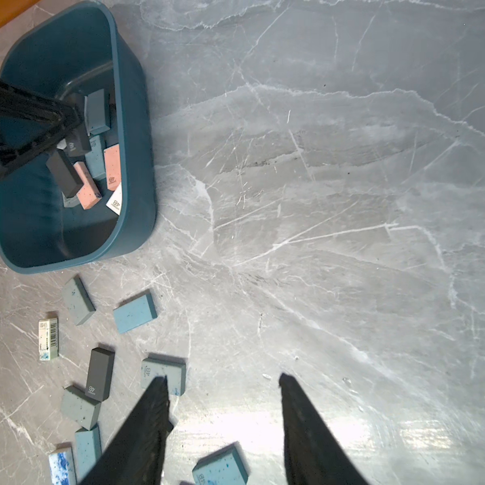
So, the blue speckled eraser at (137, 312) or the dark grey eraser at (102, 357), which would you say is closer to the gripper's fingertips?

blue speckled eraser

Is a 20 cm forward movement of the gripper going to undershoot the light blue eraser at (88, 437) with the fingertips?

Nope

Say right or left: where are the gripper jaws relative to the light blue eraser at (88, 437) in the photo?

right

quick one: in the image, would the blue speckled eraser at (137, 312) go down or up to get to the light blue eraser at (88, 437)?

down

